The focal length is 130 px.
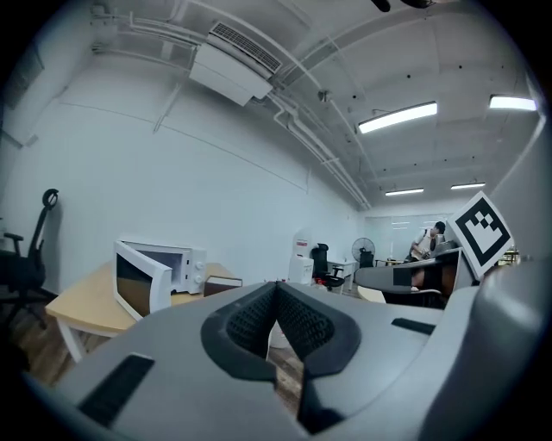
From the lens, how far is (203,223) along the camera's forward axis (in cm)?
146.4

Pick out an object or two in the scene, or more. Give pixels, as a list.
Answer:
- oven (176, 266)

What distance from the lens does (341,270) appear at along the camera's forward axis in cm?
262.0

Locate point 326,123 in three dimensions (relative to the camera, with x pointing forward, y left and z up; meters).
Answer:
(2.522, -1.150, 2.190)

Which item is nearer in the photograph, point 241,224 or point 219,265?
point 219,265

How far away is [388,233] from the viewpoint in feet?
12.961

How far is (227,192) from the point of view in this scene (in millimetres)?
1672

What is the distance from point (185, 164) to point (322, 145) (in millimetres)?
2253

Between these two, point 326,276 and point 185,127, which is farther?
point 326,276

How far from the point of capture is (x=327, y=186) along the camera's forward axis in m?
3.395

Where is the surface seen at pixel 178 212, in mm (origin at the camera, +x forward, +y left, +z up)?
(1286, 1108, 67)

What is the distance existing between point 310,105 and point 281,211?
7.674ft

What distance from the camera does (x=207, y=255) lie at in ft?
4.791

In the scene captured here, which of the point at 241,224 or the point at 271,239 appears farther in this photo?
the point at 271,239

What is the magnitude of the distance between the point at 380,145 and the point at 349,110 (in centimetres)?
147.1

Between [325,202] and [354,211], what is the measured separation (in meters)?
2.429

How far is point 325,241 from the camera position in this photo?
3.157m

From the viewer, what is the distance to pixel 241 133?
1835mm
